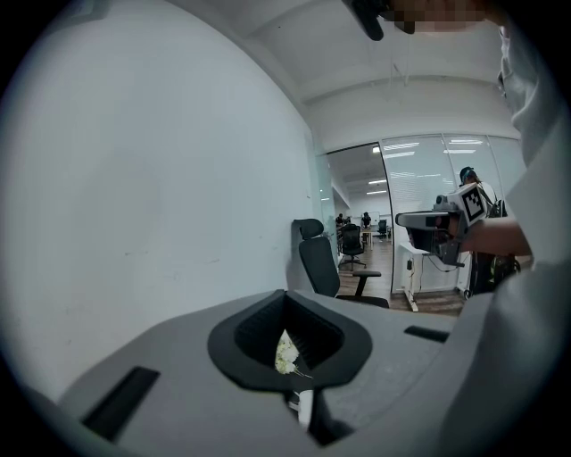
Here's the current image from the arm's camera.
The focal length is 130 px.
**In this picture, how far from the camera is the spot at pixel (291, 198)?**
104.7cm

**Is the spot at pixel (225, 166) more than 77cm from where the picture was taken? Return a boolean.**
False

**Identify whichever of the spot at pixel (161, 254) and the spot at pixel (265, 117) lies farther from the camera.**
The spot at pixel (265, 117)

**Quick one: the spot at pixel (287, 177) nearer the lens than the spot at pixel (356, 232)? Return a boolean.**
True

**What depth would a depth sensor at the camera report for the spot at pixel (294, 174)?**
113.8cm

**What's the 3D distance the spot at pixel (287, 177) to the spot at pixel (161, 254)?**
93.5cm

